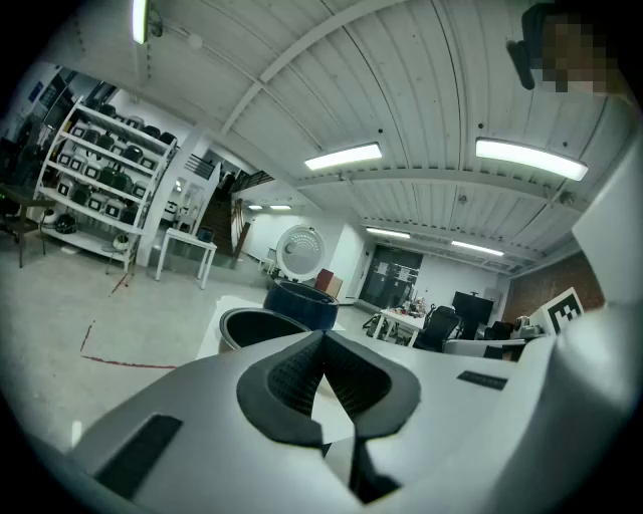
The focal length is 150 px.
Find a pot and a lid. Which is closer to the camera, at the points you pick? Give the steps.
Pot: pixel (295, 300), depth ≈ 46.2 cm
Lid: pixel (299, 247), depth ≈ 72.2 cm
Comparison: 46.2 < 72.2
Answer: pot
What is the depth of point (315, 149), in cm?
227.6
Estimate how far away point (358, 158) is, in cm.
169.5
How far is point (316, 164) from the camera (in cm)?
209.4
